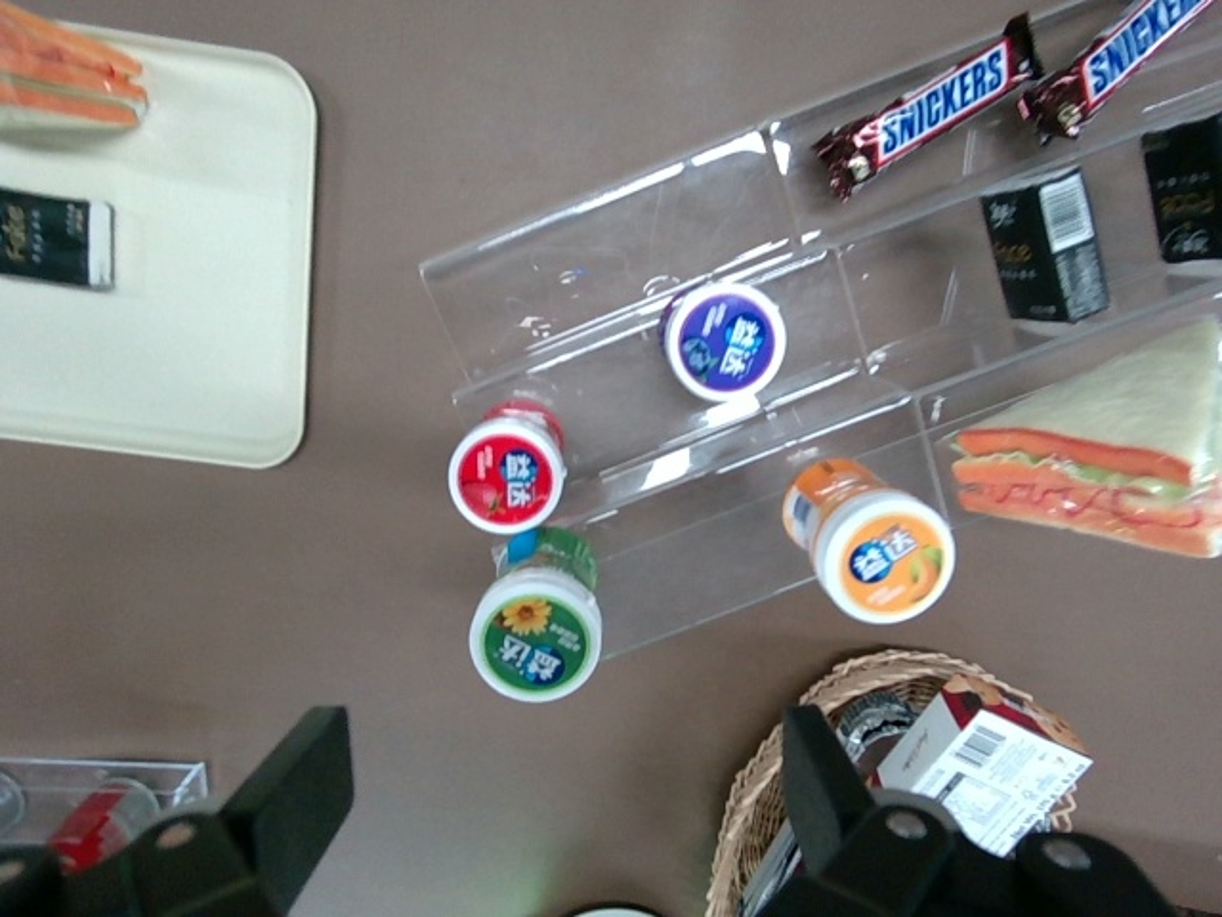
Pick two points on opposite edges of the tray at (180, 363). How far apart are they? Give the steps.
Physical size ≈ 26.8 cm
Opposite edges: (145, 453), (162, 39)
Size in the image = √((162 - 145)² + (453 - 39)²) = 414 px
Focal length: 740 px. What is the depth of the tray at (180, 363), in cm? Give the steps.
Depth = focal length × physical size / size in the image = 740 × 26.8 / 414 = 47.9 cm
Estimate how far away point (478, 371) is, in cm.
50.9
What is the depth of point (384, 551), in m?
0.54
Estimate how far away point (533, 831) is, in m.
0.59
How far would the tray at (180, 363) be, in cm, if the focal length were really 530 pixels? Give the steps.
Depth = focal length × physical size / size in the image = 530 × 26.8 / 414 = 34.3 cm
